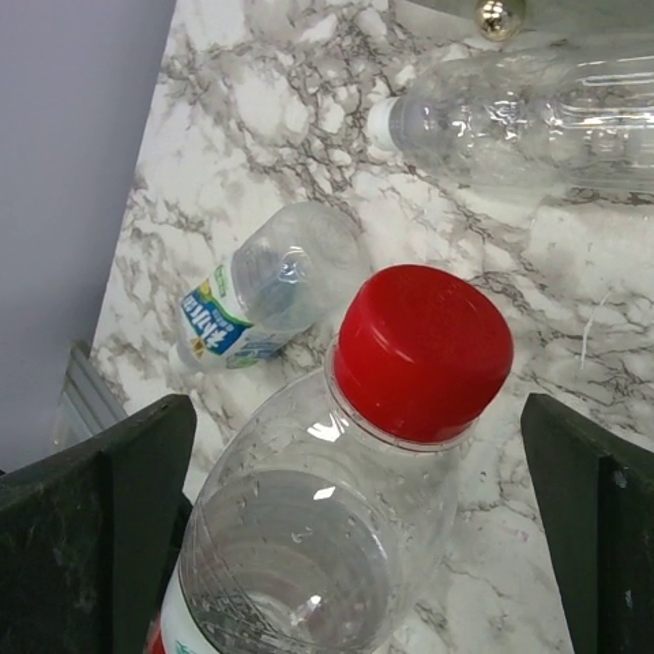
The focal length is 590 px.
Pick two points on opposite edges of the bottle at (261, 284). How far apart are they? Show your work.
Physical size ≈ 6.9 cm
Edge pixels: (236, 251), (297, 333)
Size in pixels = √((297 − 236)² + (333 − 251)²) = 102 px
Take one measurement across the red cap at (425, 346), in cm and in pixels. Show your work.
Physical size ≈ 3.3 cm
Edge pixels: (384, 429), (459, 279)
Size in pixels = √((459 − 384)² + (429 − 279)²) = 168 px
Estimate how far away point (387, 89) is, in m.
0.391
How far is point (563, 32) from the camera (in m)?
0.304
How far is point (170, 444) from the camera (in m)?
0.132
